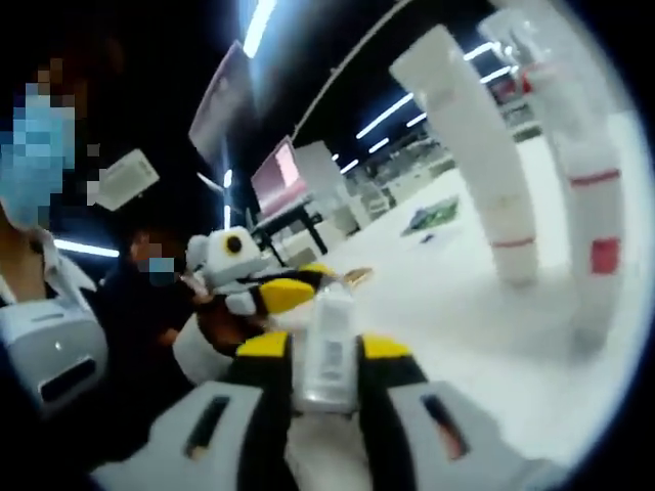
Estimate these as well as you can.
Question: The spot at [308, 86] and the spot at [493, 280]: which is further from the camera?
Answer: the spot at [308, 86]

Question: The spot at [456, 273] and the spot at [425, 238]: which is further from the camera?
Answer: the spot at [425, 238]

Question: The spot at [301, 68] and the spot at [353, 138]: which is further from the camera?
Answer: the spot at [353, 138]

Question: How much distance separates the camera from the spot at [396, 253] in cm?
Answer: 33.7 cm

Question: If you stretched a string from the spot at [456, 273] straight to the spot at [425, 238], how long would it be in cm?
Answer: 14.3 cm

